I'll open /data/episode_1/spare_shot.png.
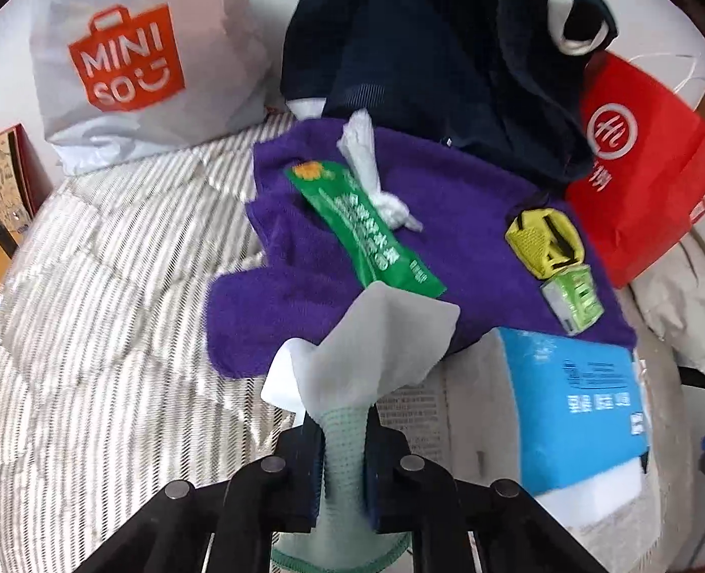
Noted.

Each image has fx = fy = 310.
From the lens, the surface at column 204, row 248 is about 19.5 centimeters away.
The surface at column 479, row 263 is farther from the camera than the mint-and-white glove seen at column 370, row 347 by 13.4 centimeters.
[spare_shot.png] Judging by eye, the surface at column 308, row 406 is 10.1 centimeters from the camera.
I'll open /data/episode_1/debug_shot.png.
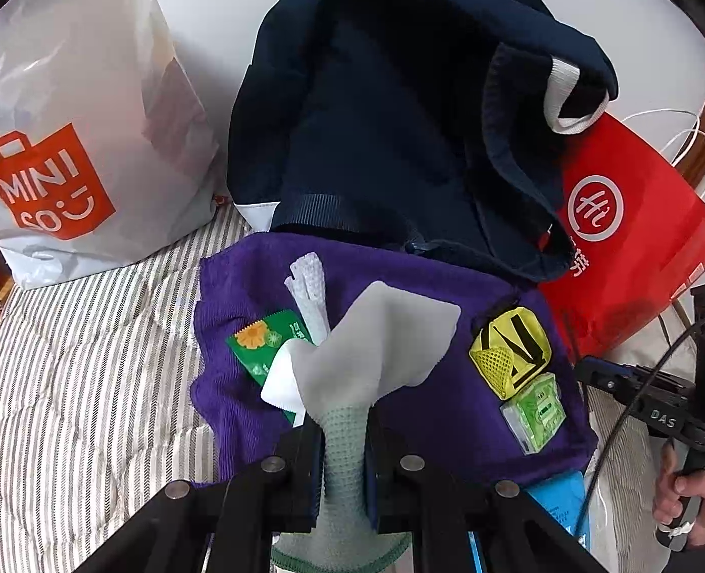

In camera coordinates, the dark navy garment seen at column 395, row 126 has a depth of 27.5 centimeters.
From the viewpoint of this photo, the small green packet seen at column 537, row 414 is 22.1 centimeters away.
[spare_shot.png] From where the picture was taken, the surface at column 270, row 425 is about 14.3 centimeters away.
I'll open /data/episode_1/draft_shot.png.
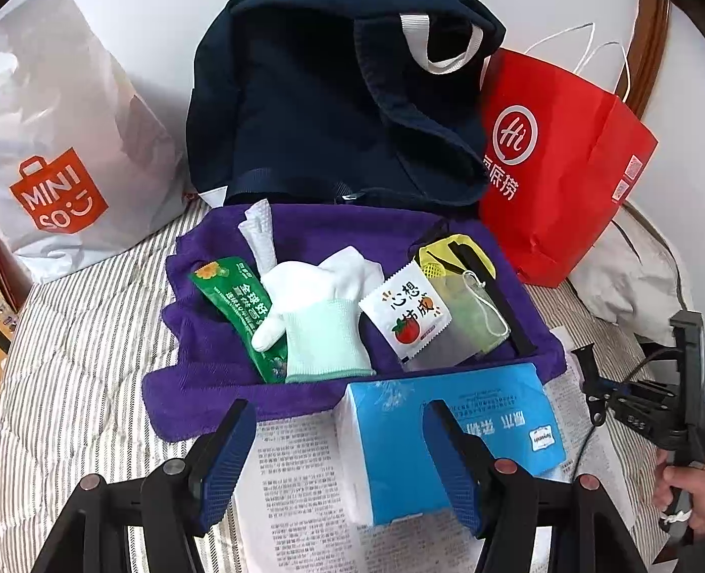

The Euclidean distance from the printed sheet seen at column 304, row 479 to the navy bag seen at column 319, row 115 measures 37.7 centimeters.
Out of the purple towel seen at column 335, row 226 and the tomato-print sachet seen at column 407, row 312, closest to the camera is the tomato-print sachet.
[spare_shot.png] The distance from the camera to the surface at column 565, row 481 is 10.1 centimeters.
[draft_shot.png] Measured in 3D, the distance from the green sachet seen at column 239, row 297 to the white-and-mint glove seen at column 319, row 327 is 7.4 centimeters.
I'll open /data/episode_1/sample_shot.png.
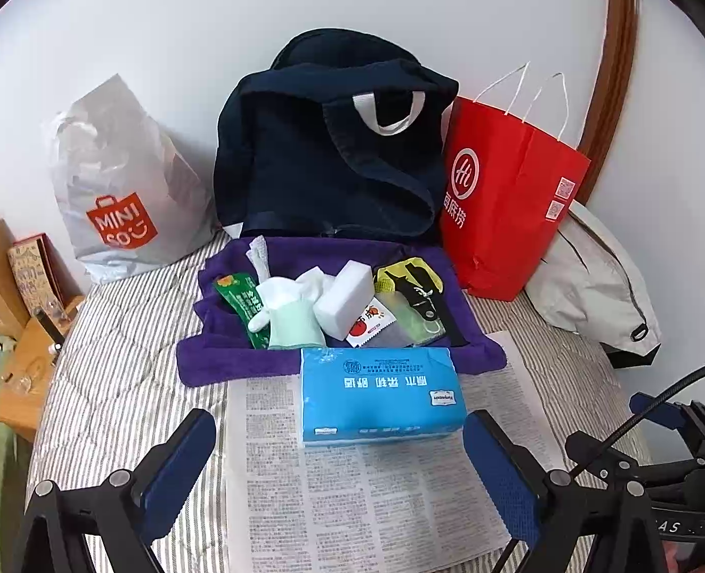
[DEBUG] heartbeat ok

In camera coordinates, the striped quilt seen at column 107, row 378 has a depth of 28.2 centimeters.
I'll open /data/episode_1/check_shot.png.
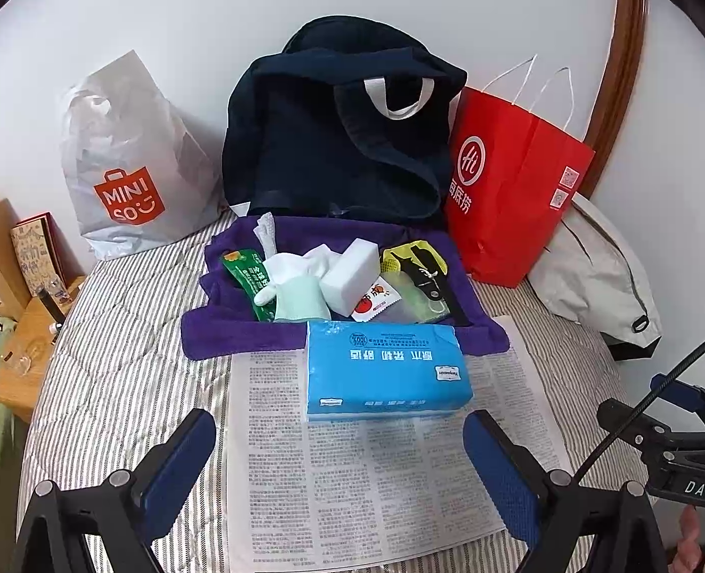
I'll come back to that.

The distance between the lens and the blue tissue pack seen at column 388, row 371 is 26.5 centimeters.
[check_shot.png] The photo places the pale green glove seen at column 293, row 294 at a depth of 34.0 centimeters.
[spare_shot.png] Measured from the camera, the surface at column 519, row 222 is 26.8 centimeters away.
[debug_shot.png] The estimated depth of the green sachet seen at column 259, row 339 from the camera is 18.3 centimeters.
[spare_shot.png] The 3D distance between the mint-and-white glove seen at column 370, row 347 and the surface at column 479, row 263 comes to 17.2 centimeters.
